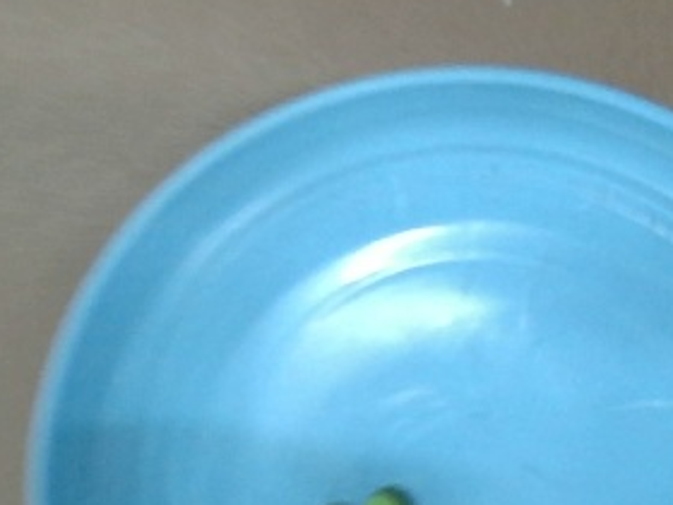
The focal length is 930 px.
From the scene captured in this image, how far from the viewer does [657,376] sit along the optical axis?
0.200 meters

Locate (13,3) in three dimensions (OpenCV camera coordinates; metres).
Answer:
(-0.080, -0.062, 0.249)

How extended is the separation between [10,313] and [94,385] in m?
0.043

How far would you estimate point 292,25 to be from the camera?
0.753 ft

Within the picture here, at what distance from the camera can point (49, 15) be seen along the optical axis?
0.247 m

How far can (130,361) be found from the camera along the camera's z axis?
22.5cm

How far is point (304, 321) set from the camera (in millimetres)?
223

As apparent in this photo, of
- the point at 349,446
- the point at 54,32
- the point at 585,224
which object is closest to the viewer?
the point at 585,224

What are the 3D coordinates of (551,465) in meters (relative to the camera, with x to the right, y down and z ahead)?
(0.050, 0.049, 0.209)

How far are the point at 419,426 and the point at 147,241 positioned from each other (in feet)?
0.246

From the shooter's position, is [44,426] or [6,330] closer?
[44,426]

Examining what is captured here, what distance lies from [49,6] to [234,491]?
12.9 cm

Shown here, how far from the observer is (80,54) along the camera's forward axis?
24.5cm

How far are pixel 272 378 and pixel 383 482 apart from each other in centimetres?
3.6

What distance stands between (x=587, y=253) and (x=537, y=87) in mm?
38

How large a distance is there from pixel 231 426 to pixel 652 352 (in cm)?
10.1

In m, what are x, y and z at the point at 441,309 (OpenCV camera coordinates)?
(0.025, 0.013, 0.215)

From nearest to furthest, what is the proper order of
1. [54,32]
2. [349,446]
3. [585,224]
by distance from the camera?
1. [585,224]
2. [349,446]
3. [54,32]

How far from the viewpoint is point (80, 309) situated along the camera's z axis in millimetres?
218

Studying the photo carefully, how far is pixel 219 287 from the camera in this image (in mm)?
222

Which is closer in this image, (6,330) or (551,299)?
(551,299)

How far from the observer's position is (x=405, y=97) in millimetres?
202
